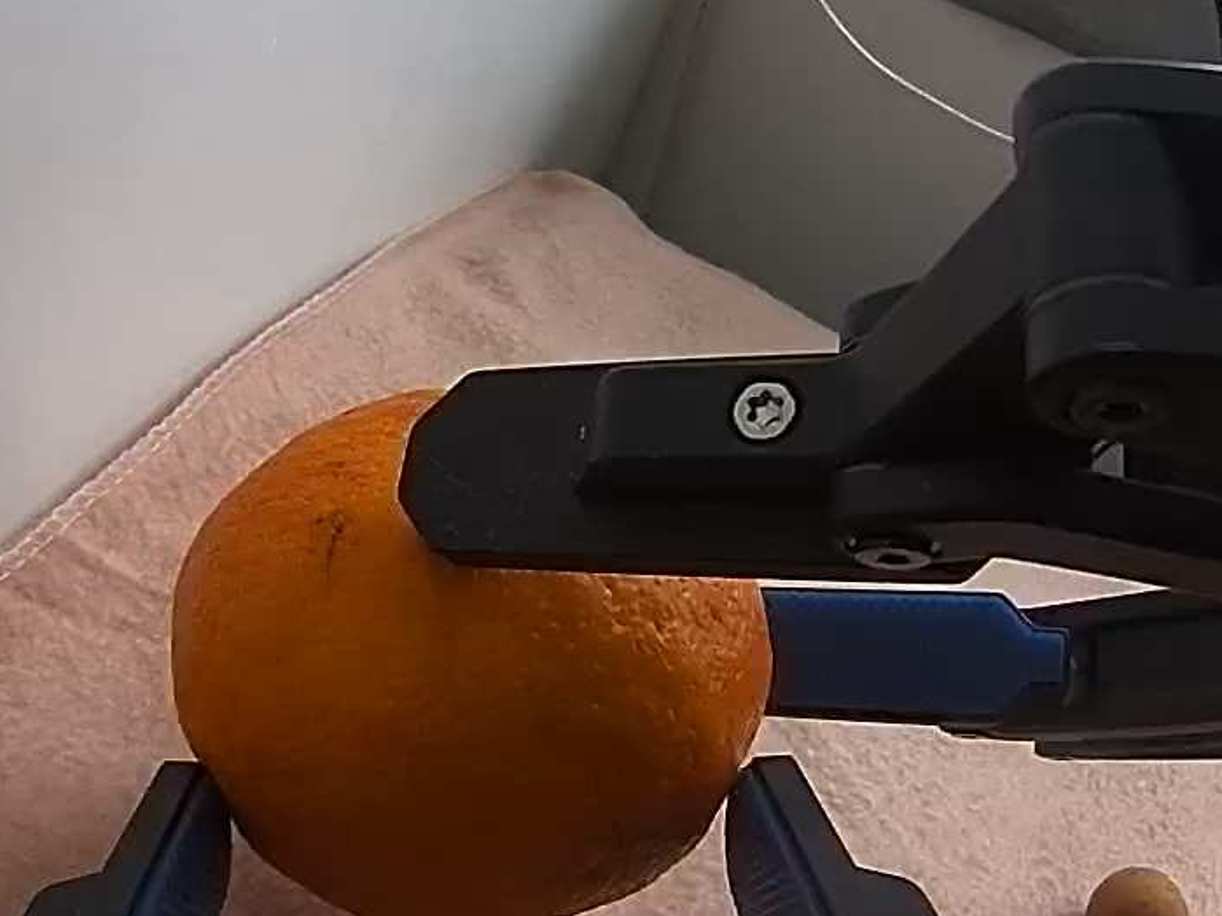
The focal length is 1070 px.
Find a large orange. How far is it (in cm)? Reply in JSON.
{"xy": [446, 747], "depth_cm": 10.5}
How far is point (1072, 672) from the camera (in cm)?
13.1
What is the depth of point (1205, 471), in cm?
6.1
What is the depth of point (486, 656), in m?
0.104
